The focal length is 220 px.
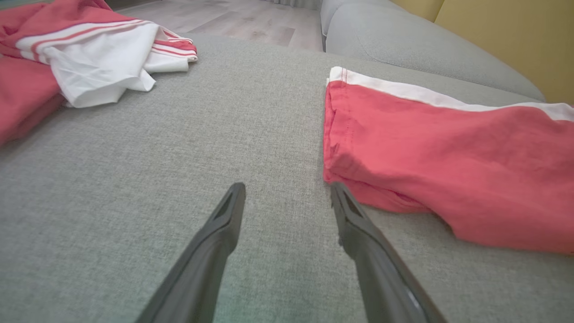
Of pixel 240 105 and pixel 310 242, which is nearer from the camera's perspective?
pixel 310 242

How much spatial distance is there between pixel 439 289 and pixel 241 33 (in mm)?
2014

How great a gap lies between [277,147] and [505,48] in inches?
43.65

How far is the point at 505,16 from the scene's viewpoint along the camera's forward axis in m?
0.787

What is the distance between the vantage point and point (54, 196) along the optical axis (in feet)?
0.401

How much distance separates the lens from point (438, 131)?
17.1 centimetres

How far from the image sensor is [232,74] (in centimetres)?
24.0

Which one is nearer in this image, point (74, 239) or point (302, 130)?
point (74, 239)

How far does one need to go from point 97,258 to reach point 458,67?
0.760 metres

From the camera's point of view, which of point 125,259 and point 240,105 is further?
point 240,105

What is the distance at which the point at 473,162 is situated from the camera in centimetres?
15.9

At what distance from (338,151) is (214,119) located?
0.106 m

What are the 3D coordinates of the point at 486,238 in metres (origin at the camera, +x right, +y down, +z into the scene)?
(0.121, 0.041, 0.128)

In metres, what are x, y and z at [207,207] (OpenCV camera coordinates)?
(-0.047, 0.021, 0.129)

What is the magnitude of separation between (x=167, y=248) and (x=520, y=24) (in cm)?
121.5

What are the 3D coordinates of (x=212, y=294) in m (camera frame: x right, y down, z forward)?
(-0.023, 0.038, 0.066)

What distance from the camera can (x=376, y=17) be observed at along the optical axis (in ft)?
2.760

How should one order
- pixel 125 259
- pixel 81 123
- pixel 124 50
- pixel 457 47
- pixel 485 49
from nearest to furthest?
1. pixel 125 259
2. pixel 81 123
3. pixel 124 50
4. pixel 457 47
5. pixel 485 49

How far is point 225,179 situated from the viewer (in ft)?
0.466

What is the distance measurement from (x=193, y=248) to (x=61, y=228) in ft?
0.336

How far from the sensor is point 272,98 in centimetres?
21.2

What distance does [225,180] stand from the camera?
0.142 m

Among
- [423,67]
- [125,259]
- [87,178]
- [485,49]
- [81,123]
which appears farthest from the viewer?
[485,49]
